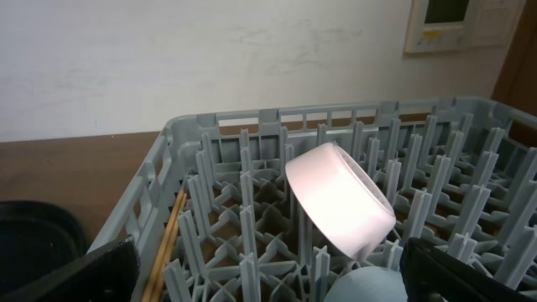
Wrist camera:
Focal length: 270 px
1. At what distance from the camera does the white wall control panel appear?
553 millimetres.
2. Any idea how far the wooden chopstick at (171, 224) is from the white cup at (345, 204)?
205 millimetres.
